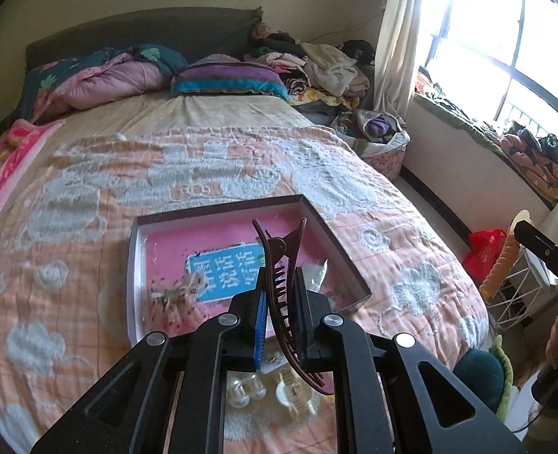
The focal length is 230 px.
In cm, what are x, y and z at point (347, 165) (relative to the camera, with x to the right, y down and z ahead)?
(19.8, -17.5, 63.7)

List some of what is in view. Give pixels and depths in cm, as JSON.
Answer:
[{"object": "open box", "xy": [333, 239], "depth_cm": 36.4}]

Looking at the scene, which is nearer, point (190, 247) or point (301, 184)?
point (190, 247)

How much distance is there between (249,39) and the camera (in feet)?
4.829

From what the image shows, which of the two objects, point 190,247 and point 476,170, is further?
point 476,170

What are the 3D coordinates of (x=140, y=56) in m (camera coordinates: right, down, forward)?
(-0.726, -0.880, 0.807)

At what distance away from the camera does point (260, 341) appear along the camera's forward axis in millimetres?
75

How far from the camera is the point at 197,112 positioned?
0.788 metres

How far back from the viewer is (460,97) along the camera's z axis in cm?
128.4

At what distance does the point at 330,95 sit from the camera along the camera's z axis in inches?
60.82

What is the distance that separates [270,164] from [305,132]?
0.257m

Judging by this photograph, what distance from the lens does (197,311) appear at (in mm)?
247

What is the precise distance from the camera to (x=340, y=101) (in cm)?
159.2

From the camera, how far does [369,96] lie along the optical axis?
1572mm

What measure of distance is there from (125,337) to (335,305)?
287 mm

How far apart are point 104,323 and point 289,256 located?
0.277 metres

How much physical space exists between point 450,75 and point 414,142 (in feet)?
2.925

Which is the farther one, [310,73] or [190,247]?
[310,73]
